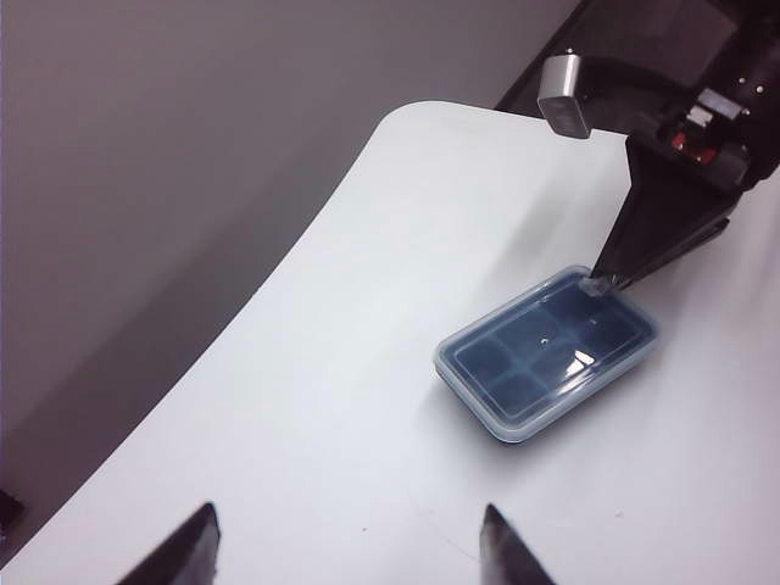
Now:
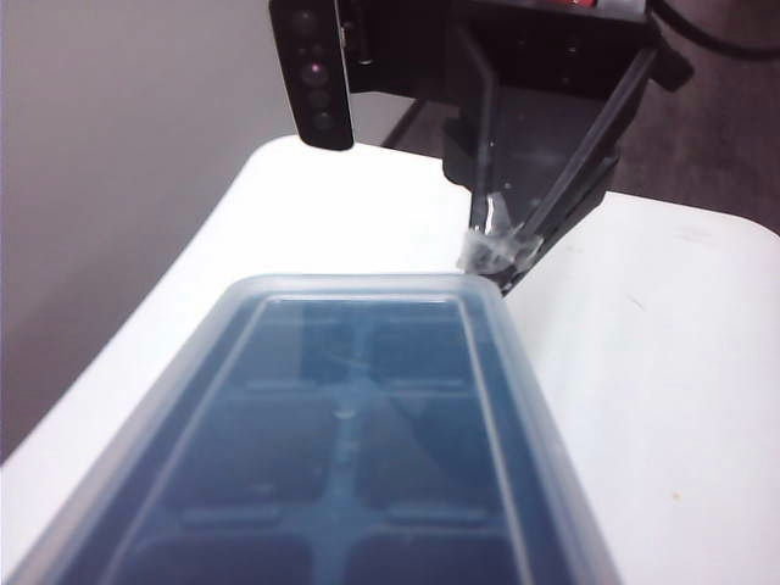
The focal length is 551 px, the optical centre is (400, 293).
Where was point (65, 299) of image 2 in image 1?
[209, 255]
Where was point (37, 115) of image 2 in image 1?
[196, 82]
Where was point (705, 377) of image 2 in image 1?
out of view
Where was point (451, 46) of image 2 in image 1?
moved
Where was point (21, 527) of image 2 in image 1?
[199, 441]
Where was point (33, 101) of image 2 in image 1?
[194, 69]
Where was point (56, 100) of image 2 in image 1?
[213, 69]
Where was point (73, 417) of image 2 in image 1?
[242, 351]
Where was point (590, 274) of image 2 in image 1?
[754, 252]
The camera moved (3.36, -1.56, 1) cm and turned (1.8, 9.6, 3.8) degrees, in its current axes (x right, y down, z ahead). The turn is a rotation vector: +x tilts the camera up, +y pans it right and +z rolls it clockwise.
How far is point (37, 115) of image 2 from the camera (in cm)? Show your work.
In image 1: (196, 82)
Lens distortion: small
Corrected for the turn = (196, 82) rotated by (-1.8, -9.6, -3.8) degrees = (72, 103)
Disparity in x = 72 - 37 = 35 px
Pixels from centre = 72 - 400 = -328 px
Depth = (focal length · move right - pixels from centre · move ahead) / disparity = (551 · 3.36 - (-328) · 1) / 35 = (1851.36 - (-328)) / 35 = 2179.36 / 35 = 62.3 cm
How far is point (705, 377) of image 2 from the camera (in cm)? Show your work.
In image 1: out of view, so can't triangulate
Depth by eye ≈ 34.3 cm
